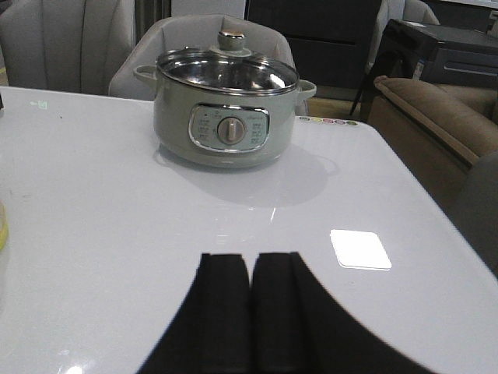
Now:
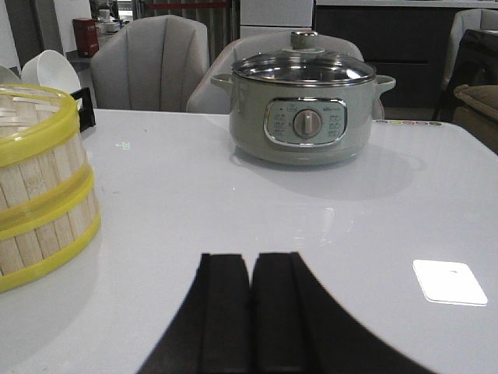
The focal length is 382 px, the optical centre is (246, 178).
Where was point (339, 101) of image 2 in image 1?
[262, 110]
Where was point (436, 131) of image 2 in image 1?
[351, 131]
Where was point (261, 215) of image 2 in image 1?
[183, 224]
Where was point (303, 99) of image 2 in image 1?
[228, 106]
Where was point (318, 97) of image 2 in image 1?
[243, 105]
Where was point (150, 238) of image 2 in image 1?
[64, 253]
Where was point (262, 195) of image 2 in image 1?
[185, 201]
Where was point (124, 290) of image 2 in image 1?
[34, 315]
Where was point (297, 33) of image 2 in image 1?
[225, 32]
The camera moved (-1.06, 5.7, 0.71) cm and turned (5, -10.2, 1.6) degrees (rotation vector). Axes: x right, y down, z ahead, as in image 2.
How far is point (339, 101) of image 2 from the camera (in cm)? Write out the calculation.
Same point in image 1: (262, 110)
Lens distortion: small
Without the rotation = (262, 110) rotated by (-5, 10.2, -1.6) degrees = (329, 141)
Parallax in y = 141 − 101 = 40 px
Pixels from centre = 141 − 178 = -37 px
Depth = (focal length × move down − pixels from centre × move ahead) ÷ parallax = (382 × 5.7 − (-37) × 0.71) ÷ 40 = (2177.4 − (-26.27)) ÷ 40 = 2203.67 ÷ 40 = 55.1 cm
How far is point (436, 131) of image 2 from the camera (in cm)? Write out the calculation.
Same point in image 1: (351, 131)
Lens distortion: small
Without the rotation = (351, 131) rotated by (-5, 10.2, -1.6) degrees = (427, 159)
Parallax in y = 159 − 131 = 28 px
Pixels from centre = 159 − 178 = -19 px
Depth = (focal length × move down − pixels from centre × move ahead) ÷ parallax = (382 × 5.7 − (-19) × 0.71) ÷ 28 = (2177.4 − (-13.49)) ÷ 28 = 2190.89 ÷ 28 = 78.2 cm
